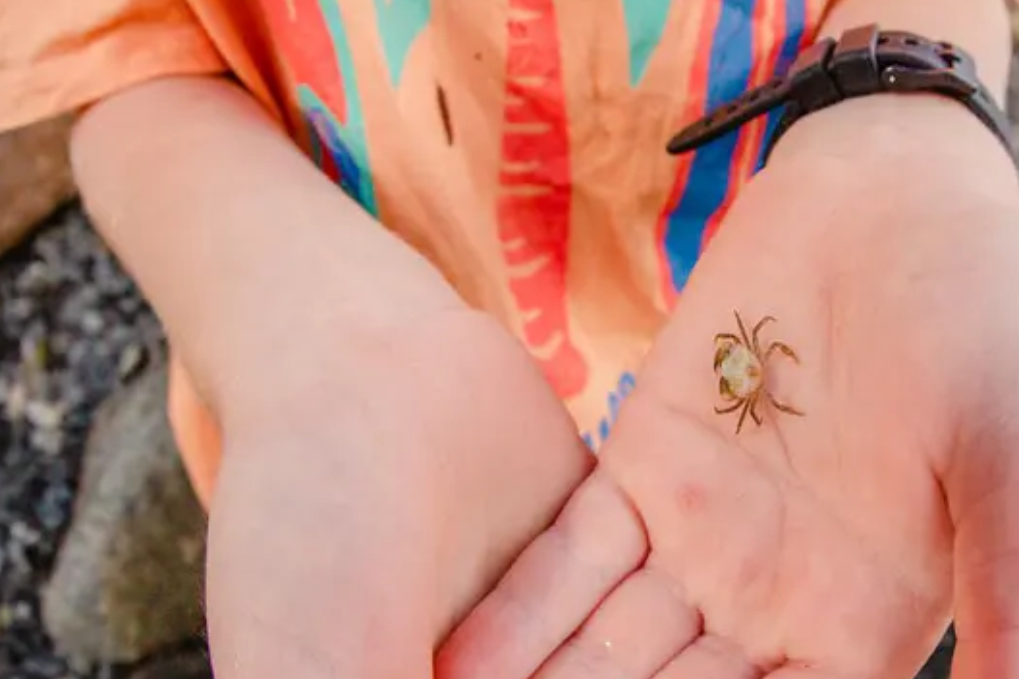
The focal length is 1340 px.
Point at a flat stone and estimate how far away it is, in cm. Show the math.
Pixel: (130, 537)
Edges: (114, 660), (157, 363)
Size in pixels = √((157 - 114)² + (660 - 363)²) = 300 px
True size ≈ 19.0 cm
Depth = focal length × true size / size in pixels = 1340 × 19.0 / 300 = 84.9 cm
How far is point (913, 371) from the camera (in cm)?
41.3
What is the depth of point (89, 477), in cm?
86.6
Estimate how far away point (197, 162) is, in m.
0.463
